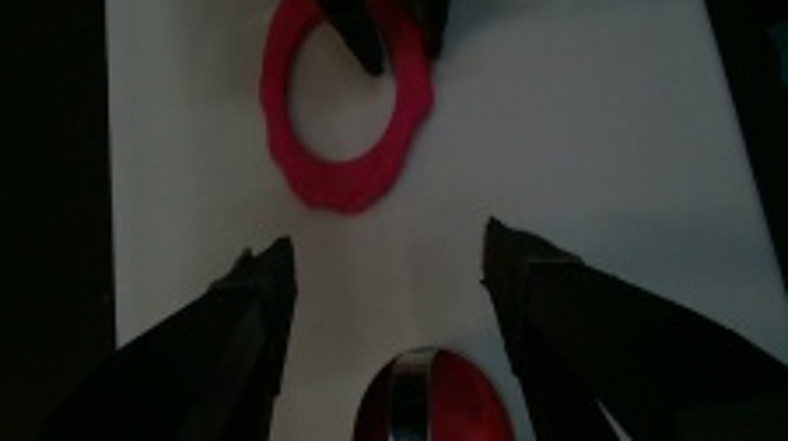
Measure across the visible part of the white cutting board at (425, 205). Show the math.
Actual size ≈ 25.3 cm
Edge pixels: (116, 243), (749, 167)
Size in pixels = √((749 − 116)² + (243 − 167)²) = 638 px
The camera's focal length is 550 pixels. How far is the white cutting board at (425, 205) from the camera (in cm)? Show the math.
Depth = focal length × actual size ÷ size in pixels = 550 × 25.3 ÷ 638 = 21.8 cm
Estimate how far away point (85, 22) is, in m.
0.277
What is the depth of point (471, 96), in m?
0.217
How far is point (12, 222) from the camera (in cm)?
26.8
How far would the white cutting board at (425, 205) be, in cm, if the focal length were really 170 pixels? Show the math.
Depth = focal length × actual size ÷ size in pixels = 170 × 25.3 ÷ 638 = 6.7 cm
